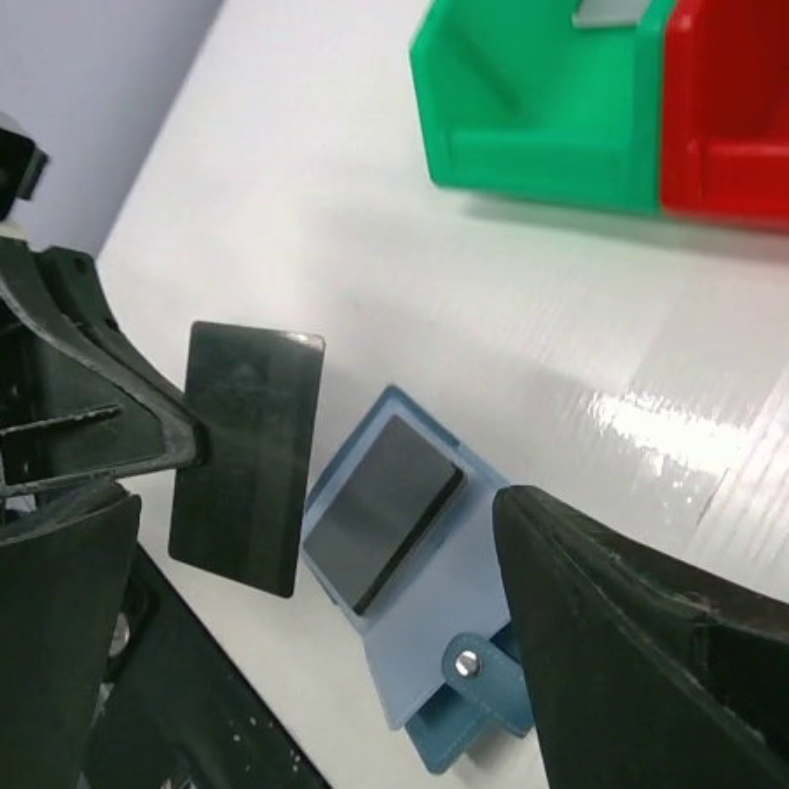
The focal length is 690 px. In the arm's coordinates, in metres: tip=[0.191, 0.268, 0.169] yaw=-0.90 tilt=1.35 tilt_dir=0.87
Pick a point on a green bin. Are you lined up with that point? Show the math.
Green bin: at (540, 109)
Where the gripper would land, going straight down: (610, 587)
Error right in the image: about 0.007 m (measured parallel to the ground, though from here the point appears left of the landing spot)
Error up in the image: about 0.229 m
Image right, in the arm's axes = (cos(yaw), sin(yaw)) = (cos(-0.90), sin(-0.90)) = (0.622, -0.783)
Image up, in the arm's axes = (-sin(yaw), cos(yaw)) = (0.783, 0.622)
Move = error right * image right + error up * image up = 0.007 * (0.622, -0.783) + 0.229 * (0.783, 0.622) = (0.184, 0.137) m
Target = tip + move = (0.191, 0.268) + (0.184, 0.137) = (0.375, 0.405) m
Distance to move = sqrt(0.184^2 + 0.137^2) = 0.229 m
Lined up (within 0.02 m)? 0.229 >= 0.02, so no
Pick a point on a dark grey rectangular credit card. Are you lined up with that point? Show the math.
Dark grey rectangular credit card: at (252, 383)
Where the gripper would land, going straight down: (610, 587)
Error right in the image: about -0.052 m
Error up in the image: about 0.052 m
Image right, in the arm's axes = (cos(yaw), sin(yaw)) = (cos(-0.90), sin(-0.90)) = (0.622, -0.783)
Image up, in the arm's axes = (-sin(yaw), cos(yaw)) = (0.783, 0.622)
Move = error right * image right + error up * image up = -0.052 * (0.622, -0.783) + 0.052 * (0.783, 0.622) = (0.008, 0.073) m
Target = tip + move = (0.191, 0.268) + (0.008, 0.073) = (0.199, 0.341) m
Distance to move = sqrt(0.008^2 + 0.073^2) = 0.073 m
Lined up (within 0.02 m)? 0.073 >= 0.02, so no
